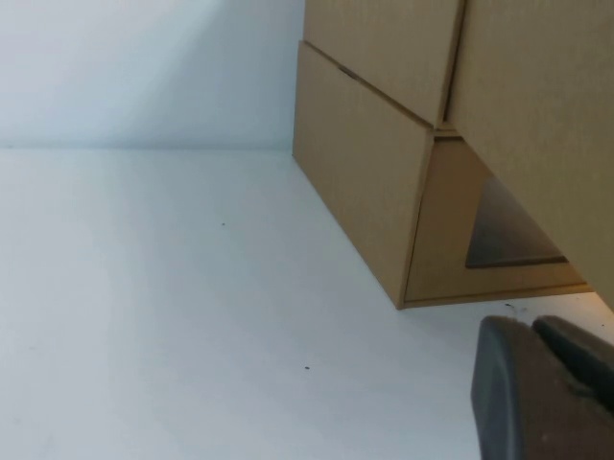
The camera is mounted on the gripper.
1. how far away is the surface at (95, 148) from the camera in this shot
The camera sees the surface at (95, 148) at a depth of 692 millimetres.
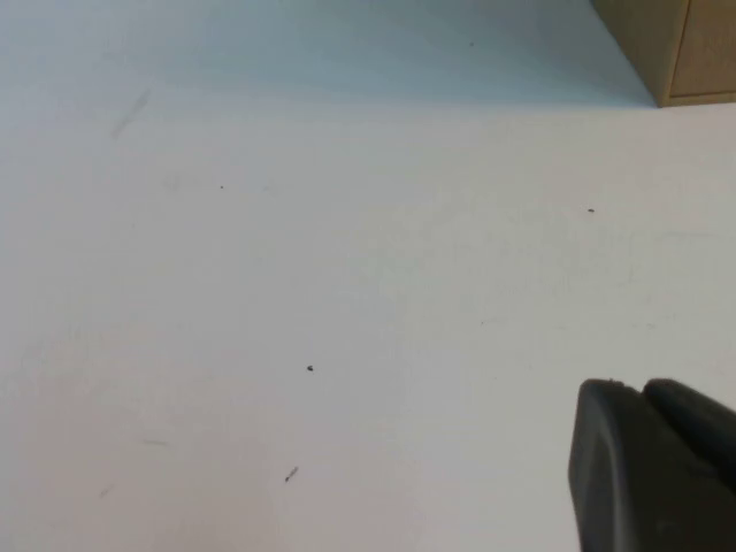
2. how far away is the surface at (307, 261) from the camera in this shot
The camera sees the surface at (307, 261) at a depth of 340 millimetres.
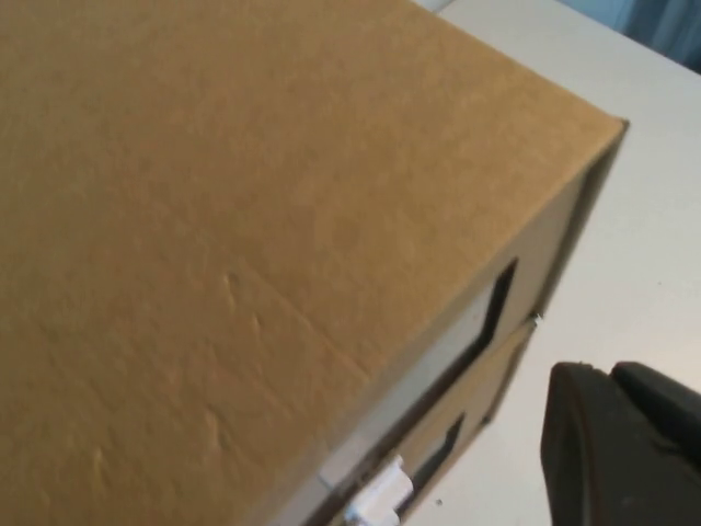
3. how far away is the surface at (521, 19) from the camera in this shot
The camera sees the surface at (521, 19) at a depth of 706 millimetres.
